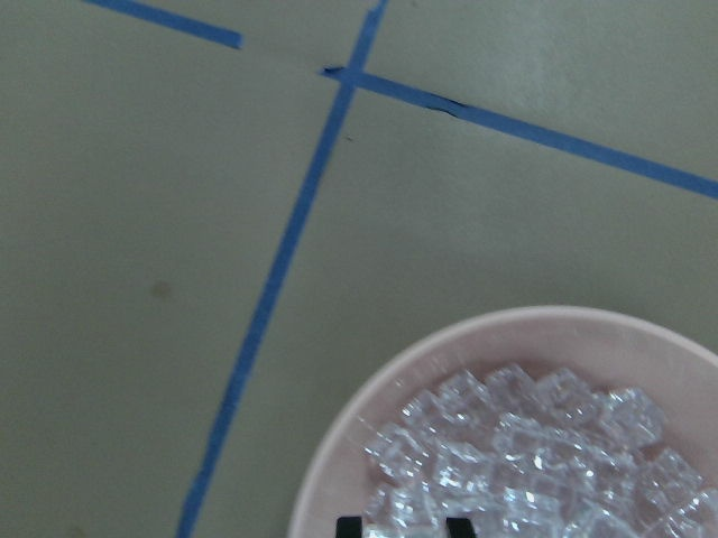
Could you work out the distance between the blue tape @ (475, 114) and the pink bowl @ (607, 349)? Straight line: 157 mm.
